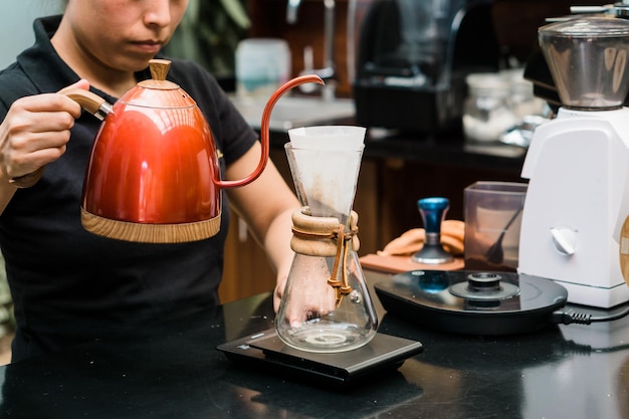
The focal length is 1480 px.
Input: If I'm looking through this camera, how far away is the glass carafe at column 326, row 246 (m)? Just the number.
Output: 1.48
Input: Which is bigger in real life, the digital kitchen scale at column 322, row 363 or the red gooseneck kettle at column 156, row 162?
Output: red gooseneck kettle
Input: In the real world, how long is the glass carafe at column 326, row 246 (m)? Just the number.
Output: 0.22
